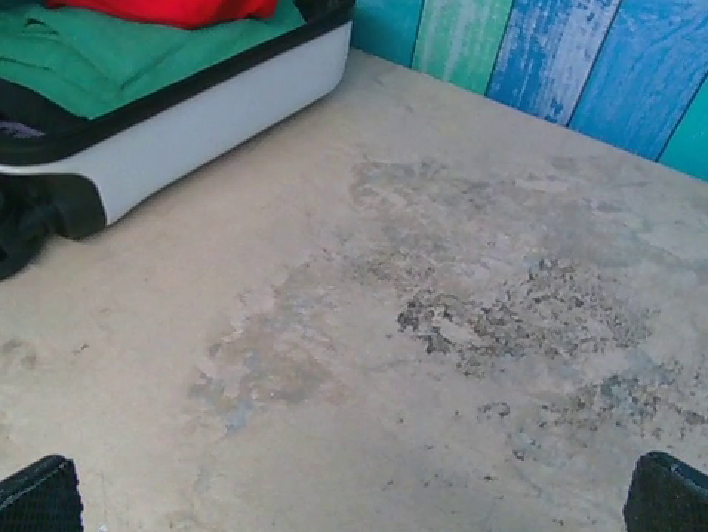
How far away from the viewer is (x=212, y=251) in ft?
1.457

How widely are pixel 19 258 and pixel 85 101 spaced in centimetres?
12.1

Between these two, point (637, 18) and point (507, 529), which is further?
point (637, 18)

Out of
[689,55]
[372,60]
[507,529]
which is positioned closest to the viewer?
[507,529]

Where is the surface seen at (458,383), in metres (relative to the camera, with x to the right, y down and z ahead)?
(0.069, 0.077, 0.382)

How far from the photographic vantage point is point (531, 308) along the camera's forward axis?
1.420ft

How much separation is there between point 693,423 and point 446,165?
0.292 metres

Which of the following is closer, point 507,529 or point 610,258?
point 507,529

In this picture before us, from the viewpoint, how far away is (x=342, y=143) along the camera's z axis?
1.823 feet

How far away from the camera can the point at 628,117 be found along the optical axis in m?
0.586

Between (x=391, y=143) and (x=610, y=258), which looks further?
(x=391, y=143)

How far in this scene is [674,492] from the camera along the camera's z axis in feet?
0.265

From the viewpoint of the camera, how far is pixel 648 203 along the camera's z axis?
1.742 ft

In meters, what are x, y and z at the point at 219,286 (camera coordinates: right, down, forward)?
(-0.098, 0.015, 0.421)

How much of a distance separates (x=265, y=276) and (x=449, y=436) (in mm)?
176

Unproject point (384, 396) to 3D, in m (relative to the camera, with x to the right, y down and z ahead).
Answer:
(0.019, 0.084, 0.371)

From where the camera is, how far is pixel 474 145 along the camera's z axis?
57.0 centimetres

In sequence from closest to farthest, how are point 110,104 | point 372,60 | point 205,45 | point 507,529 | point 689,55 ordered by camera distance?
point 507,529
point 110,104
point 205,45
point 689,55
point 372,60

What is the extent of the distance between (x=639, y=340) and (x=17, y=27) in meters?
0.508

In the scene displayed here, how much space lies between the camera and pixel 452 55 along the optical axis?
2.128 feet

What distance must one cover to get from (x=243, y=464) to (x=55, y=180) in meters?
0.223

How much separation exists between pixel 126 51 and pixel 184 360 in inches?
9.28

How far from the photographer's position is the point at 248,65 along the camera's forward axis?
0.454 m
